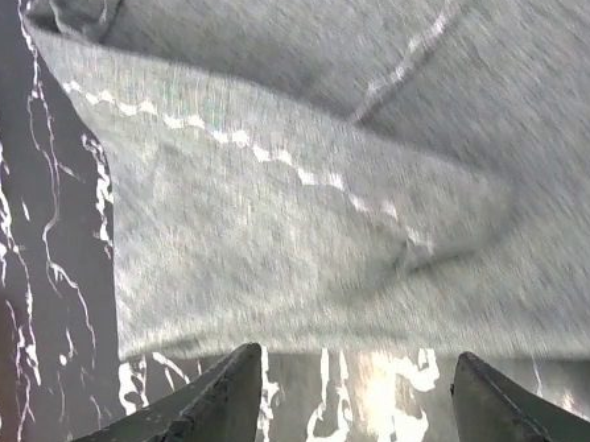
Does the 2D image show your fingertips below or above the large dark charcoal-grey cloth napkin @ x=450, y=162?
In the 2D image, the fingertips are below the large dark charcoal-grey cloth napkin @ x=450, y=162.

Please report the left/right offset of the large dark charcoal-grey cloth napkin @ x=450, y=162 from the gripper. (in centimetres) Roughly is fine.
Roughly 3 centimetres right for the large dark charcoal-grey cloth napkin @ x=450, y=162.

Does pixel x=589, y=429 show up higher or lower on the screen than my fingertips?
In the picture, pixel x=589, y=429 appears lower than the fingertips.

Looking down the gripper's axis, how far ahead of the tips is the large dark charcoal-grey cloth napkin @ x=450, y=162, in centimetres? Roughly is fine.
7 centimetres along the approach axis.

